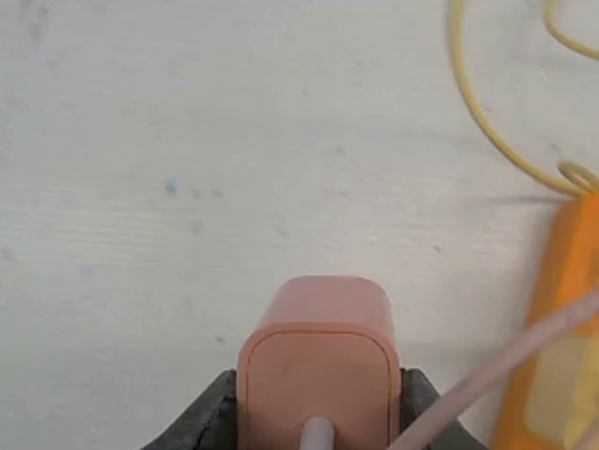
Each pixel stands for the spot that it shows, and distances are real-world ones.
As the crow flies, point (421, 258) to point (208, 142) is 9.8 cm.
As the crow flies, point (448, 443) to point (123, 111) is 24.2 cm.
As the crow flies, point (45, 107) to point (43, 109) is 0.1 cm.
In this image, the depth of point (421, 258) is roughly 30.5 cm.
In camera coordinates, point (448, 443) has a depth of 10.2 cm.
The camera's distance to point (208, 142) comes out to 31.1 cm.
